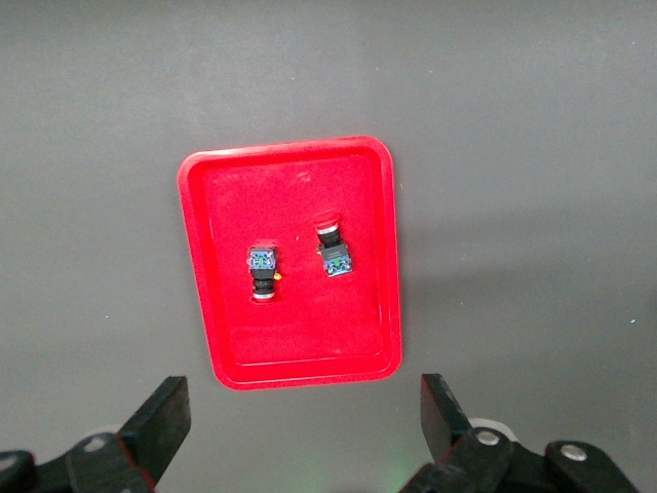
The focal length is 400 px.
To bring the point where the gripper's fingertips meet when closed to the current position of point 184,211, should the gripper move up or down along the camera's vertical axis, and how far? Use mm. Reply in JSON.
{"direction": "up", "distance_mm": 112}

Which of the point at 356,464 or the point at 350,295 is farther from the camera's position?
the point at 356,464

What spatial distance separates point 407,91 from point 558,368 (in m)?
0.457

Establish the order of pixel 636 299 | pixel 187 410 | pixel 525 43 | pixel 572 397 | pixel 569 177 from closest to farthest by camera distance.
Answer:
pixel 187 410 → pixel 525 43 → pixel 569 177 → pixel 636 299 → pixel 572 397

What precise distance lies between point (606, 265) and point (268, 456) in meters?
0.577

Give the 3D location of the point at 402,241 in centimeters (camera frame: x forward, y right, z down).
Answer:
(53.7, 9.6, -1.2)

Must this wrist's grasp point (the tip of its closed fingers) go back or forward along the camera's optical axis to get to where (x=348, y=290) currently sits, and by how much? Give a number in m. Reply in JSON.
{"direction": "forward", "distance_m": 0.389}

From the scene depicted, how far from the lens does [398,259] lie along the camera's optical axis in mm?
544

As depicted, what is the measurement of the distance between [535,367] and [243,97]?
558 millimetres

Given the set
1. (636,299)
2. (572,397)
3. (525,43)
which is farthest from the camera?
(572,397)

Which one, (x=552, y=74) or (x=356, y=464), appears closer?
(x=552, y=74)

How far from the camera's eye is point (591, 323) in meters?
0.570

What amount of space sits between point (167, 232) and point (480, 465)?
513 millimetres

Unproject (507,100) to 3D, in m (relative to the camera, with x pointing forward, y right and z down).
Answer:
(0.489, 0.218, -0.187)

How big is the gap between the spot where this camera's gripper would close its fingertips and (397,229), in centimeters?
39.2

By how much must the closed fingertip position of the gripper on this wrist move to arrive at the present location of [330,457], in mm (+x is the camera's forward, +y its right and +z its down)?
(467, 8, 267)

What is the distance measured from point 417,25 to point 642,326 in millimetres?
523

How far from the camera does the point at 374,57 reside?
1.561 feet

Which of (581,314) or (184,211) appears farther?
(581,314)

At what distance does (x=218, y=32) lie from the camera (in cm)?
46.8

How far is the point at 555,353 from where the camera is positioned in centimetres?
58.3

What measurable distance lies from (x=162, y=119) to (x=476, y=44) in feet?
1.293

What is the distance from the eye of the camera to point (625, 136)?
50.1 centimetres

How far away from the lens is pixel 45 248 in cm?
53.7

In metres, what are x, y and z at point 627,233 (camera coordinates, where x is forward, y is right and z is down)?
(0.534, 0.401, -0.023)

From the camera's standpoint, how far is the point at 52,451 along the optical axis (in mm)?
625

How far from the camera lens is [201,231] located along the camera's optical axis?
1.688 feet
